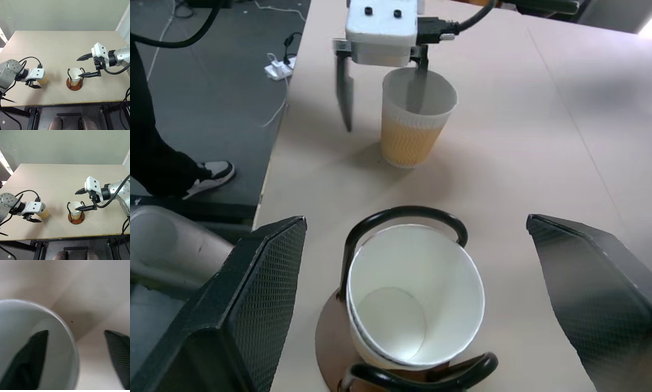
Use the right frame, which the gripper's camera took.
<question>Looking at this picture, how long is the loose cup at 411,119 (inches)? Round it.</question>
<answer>Approximately 4 inches.</answer>
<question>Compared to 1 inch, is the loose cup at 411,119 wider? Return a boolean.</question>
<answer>true</answer>
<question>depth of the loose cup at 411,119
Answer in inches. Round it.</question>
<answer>Its depth is about 11 inches.</answer>
